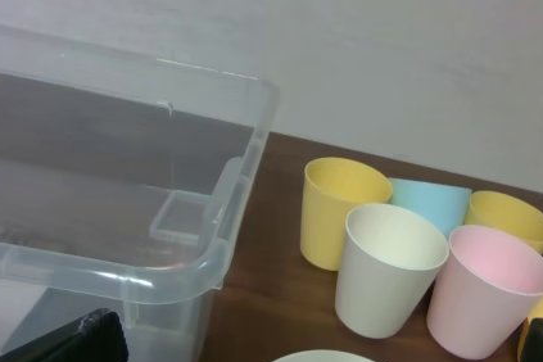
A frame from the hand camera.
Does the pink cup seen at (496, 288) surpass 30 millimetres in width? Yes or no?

yes

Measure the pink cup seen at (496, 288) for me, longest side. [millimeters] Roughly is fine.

Probably 99 millimetres.

